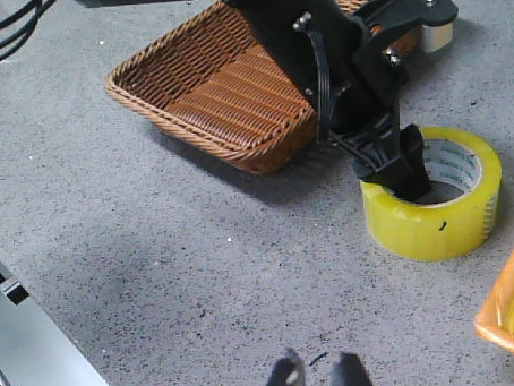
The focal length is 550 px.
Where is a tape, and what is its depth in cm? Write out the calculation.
Position in the image: (444, 230)
Opposite edges: (384, 246), (492, 150)
Apparent span = √((492 - 384)² + (246 - 150)²) = 144 px
Real span ≈ 11.7 cm
Depth = focal length · real span / apparent span = 550 · 11.7 / 144 = 44.7 cm
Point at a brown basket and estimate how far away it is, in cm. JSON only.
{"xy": [205, 83], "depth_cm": 66.4}
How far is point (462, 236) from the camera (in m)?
0.434
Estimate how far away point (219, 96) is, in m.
0.641
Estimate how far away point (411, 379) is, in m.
0.389
